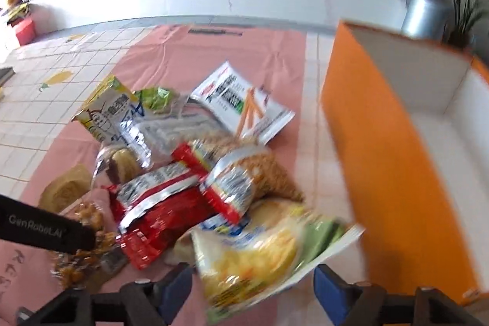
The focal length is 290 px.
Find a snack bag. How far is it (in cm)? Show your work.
Pixel: (243, 109)
Edge pixels: (225, 127), (256, 87)
Span in the image = sqrt((256 - 225)**2 + (127 - 87)**2) = 51 px
Physical span ~ 5.5 cm
Depth = focal length * physical span / span in the image = 290 * 5.5 / 51 = 31.3 cm
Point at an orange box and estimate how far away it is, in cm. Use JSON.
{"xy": [459, 191], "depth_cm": 28.4}
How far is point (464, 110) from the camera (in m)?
0.321
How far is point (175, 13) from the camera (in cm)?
142.1
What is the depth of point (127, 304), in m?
0.077
